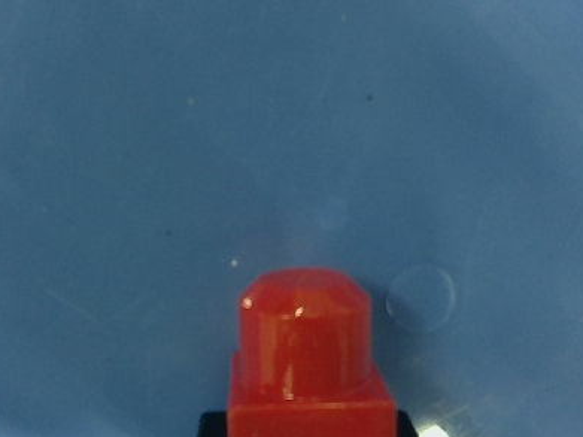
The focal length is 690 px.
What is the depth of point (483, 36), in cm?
15.2
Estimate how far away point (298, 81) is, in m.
0.15
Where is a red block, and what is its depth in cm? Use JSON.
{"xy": [310, 418], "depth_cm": 12.7}
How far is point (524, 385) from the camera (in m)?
0.16
